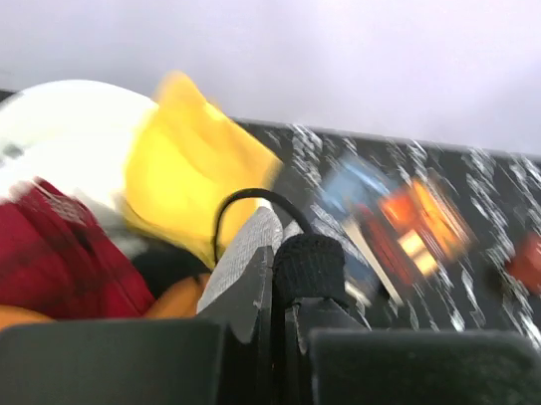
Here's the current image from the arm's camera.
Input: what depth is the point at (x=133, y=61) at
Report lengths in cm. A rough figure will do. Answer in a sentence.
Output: Measured from the camera, the point at (x=133, y=61) is 57cm away.
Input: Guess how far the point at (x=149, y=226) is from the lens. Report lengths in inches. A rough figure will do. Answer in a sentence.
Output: The point at (x=149, y=226) has a depth from the camera of 15in.
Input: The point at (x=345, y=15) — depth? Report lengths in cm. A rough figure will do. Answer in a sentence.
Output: Relative to the camera, the point at (x=345, y=15) sits at a depth of 51cm.
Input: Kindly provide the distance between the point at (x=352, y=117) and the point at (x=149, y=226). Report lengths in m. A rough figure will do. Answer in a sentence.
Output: The distance separating the point at (x=352, y=117) and the point at (x=149, y=226) is roughly 0.42m.
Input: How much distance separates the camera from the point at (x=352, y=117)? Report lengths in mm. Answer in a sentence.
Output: The range from the camera to the point at (x=352, y=117) is 672mm.
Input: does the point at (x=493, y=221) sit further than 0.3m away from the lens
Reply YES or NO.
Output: YES
